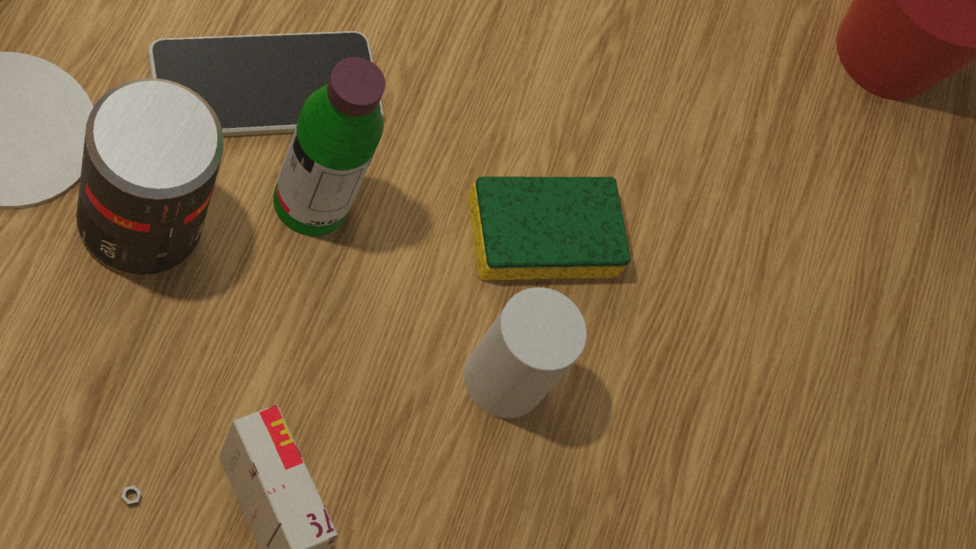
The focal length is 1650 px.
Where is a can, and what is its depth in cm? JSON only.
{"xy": [147, 175], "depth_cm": 88.2}
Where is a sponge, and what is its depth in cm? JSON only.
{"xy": [547, 228], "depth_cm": 103.3}
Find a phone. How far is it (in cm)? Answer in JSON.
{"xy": [255, 74], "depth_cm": 104.2}
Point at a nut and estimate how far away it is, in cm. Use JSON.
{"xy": [130, 489], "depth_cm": 91.9}
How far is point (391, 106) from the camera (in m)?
1.069
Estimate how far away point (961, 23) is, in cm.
109.6
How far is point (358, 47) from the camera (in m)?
1.071
